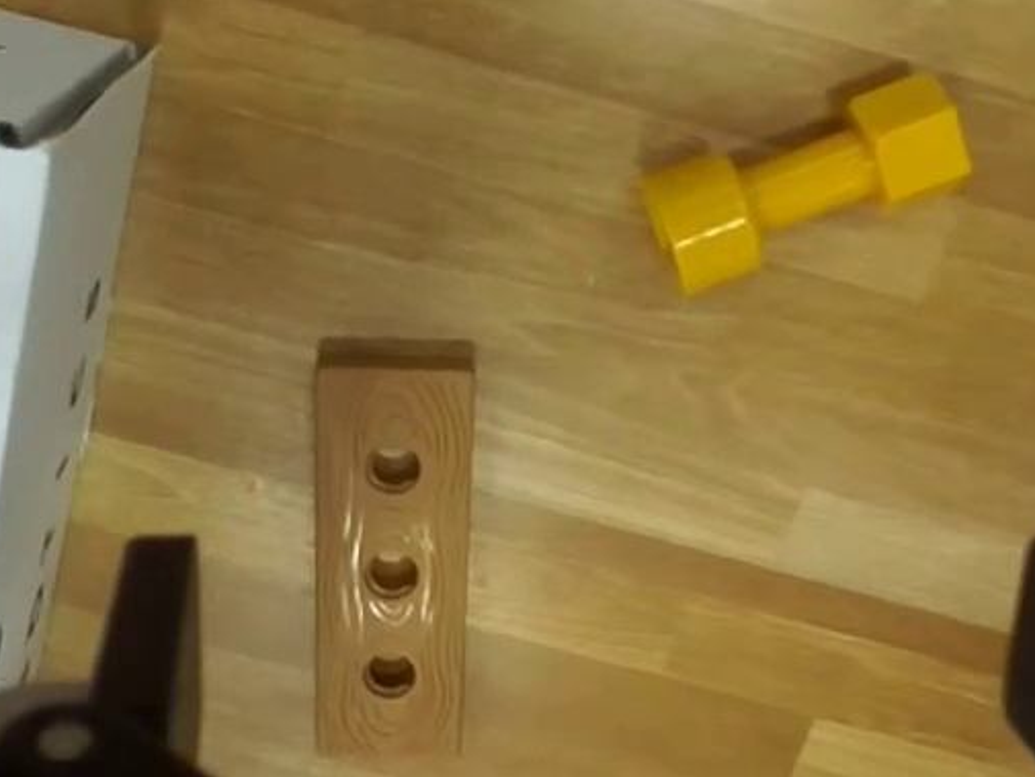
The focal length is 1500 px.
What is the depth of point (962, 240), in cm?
37.1
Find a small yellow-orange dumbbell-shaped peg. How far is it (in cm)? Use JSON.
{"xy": [894, 158], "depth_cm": 33.8}
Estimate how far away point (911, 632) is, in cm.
41.3
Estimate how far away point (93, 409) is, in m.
0.400
